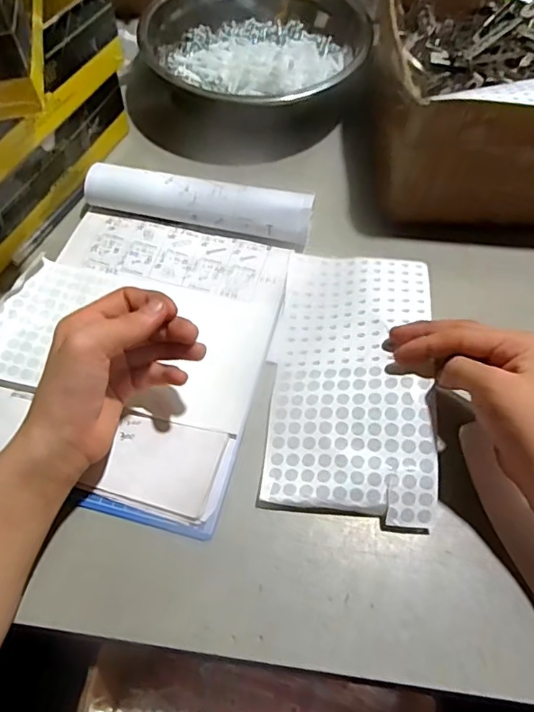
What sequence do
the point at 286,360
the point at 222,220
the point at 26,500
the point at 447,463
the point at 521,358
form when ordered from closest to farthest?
the point at 26,500 < the point at 521,358 < the point at 447,463 < the point at 286,360 < the point at 222,220

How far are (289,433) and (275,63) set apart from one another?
1.305ft

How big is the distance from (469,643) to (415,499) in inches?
3.73

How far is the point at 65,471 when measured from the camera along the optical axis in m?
0.33

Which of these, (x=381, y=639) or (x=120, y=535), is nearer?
(x=381, y=639)

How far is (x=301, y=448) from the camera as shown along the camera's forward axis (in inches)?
15.63

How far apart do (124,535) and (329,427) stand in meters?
0.17

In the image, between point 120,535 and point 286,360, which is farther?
point 286,360

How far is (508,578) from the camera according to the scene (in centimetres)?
36.4

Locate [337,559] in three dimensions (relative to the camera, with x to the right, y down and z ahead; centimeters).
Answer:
(4.9, 14.1, 36.7)

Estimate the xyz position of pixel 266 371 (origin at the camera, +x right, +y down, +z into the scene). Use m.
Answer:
(-0.001, 0.013, 0.442)

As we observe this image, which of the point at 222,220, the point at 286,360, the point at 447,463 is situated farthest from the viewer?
the point at 222,220

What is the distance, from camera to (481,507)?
39.1cm

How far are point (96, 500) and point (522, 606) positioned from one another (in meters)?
0.30

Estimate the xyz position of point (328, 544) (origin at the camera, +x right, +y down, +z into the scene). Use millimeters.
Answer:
(43, 132, 371)

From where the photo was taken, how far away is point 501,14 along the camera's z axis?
0.61 m

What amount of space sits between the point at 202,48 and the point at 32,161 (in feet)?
0.92

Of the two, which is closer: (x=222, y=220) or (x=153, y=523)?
(x=153, y=523)

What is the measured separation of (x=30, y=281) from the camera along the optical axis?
18.22 inches

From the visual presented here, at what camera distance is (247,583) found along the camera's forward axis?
35.8cm

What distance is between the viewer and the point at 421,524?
37.5cm

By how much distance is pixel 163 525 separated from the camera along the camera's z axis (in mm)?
375

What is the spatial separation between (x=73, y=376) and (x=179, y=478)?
4.49 inches
